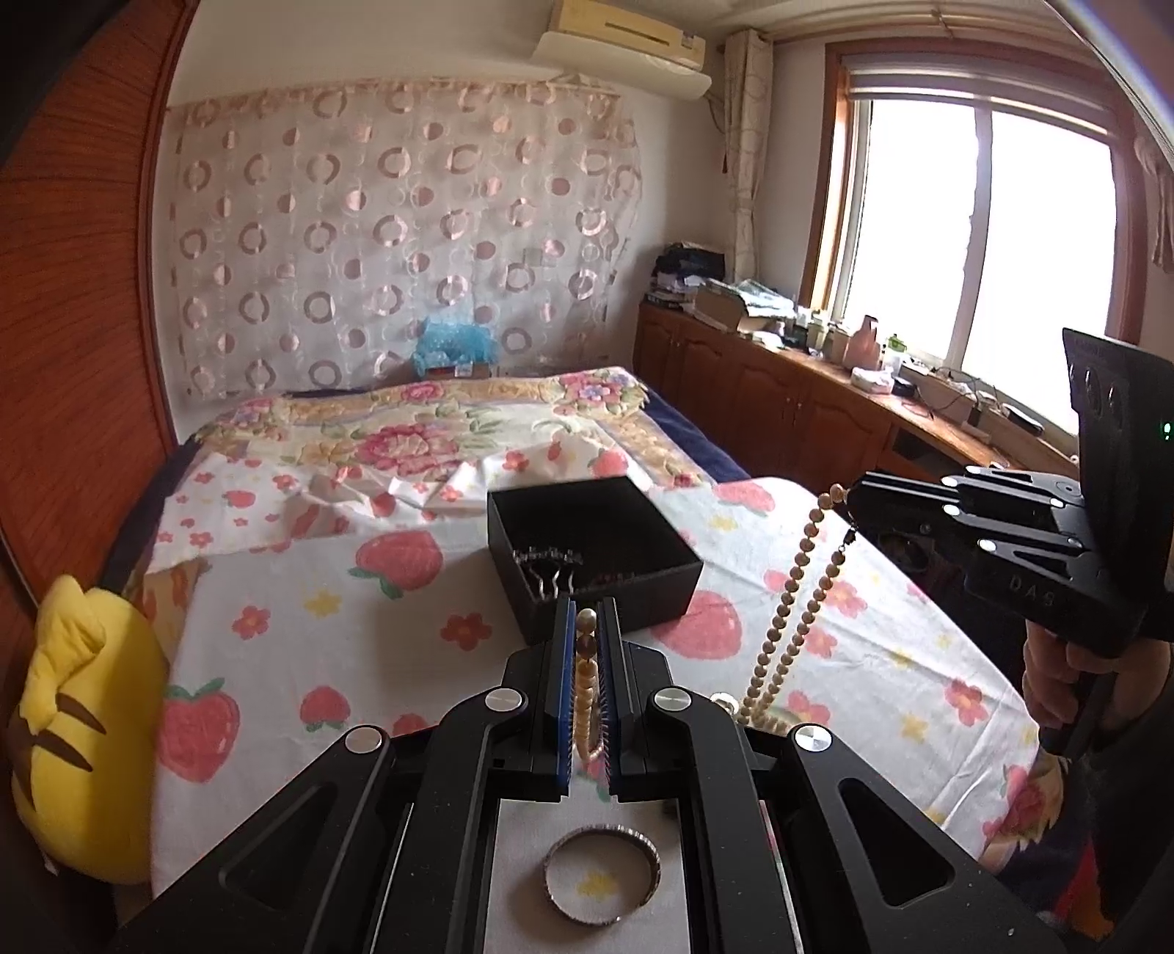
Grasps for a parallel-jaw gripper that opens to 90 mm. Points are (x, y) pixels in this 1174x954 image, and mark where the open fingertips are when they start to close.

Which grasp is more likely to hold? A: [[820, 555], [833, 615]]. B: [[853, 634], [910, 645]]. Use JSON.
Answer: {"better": "A", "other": "misses"}

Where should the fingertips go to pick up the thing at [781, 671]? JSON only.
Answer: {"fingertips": [[800, 580], [850, 592]]}

